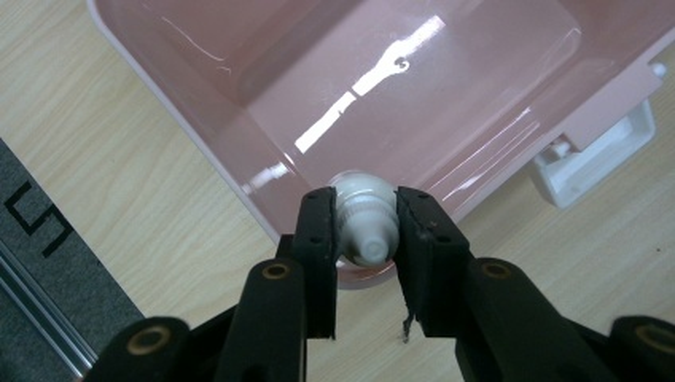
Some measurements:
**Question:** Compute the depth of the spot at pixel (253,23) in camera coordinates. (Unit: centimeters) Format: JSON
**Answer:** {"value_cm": 21.6}

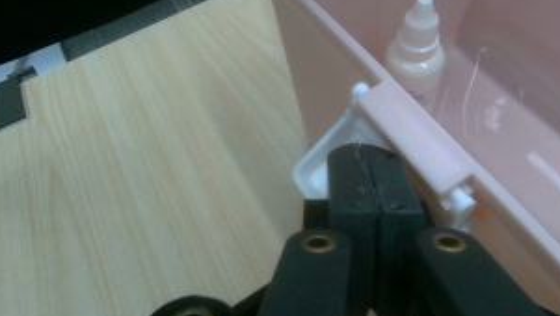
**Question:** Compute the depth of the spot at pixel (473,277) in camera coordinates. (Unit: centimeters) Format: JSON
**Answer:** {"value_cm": 5.8}

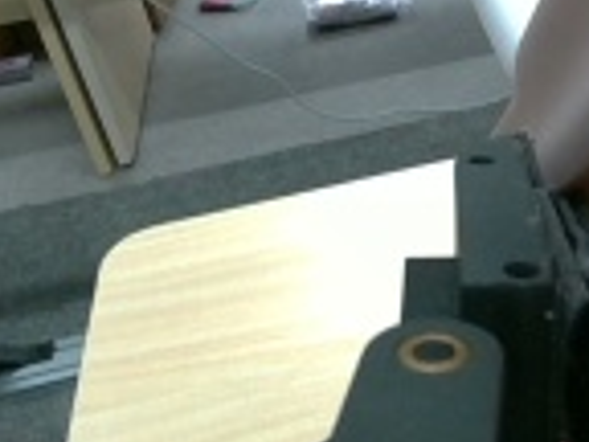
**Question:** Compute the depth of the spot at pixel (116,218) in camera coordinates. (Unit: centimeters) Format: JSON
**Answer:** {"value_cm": 161.6}

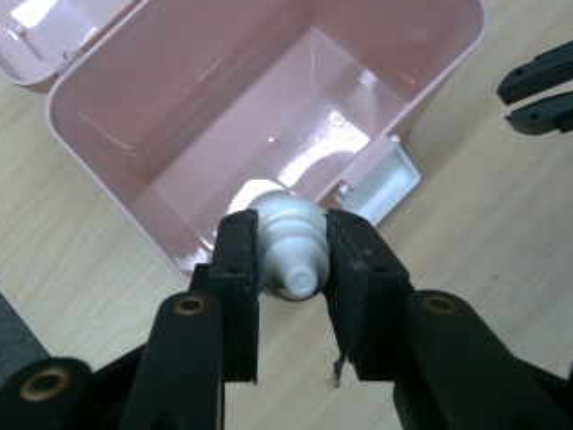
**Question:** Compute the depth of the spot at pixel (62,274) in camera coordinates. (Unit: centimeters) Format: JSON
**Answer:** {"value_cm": 32.6}

